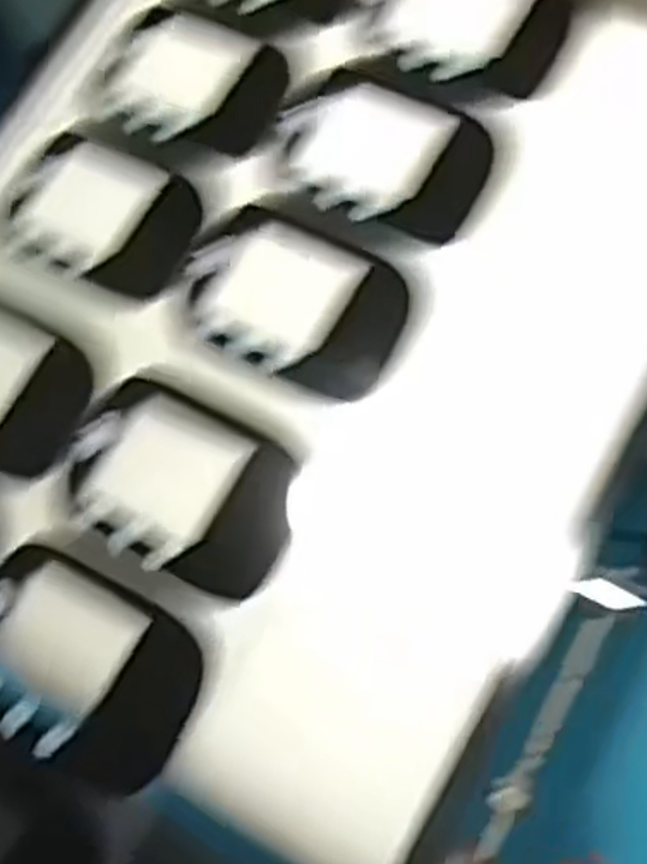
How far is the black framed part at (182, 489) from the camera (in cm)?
54.4
